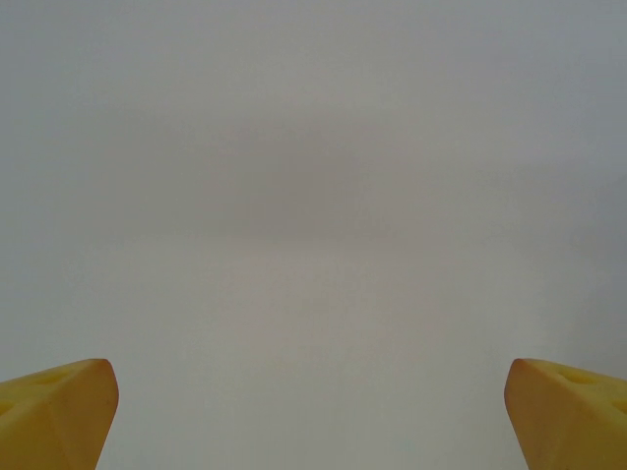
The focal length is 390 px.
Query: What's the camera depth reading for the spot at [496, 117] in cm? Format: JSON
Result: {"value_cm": 32.1}
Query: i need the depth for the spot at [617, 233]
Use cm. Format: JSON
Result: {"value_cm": 28.9}
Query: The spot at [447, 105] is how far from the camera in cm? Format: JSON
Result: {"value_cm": 32.5}
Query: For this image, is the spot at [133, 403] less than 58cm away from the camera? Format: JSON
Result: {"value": true}
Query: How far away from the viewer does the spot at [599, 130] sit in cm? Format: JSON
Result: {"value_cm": 31.6}
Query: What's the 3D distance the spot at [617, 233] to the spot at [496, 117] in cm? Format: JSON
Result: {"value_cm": 12.7}
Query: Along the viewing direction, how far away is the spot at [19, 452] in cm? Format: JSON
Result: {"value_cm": 6.4}
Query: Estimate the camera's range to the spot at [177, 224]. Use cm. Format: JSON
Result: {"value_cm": 29.4}
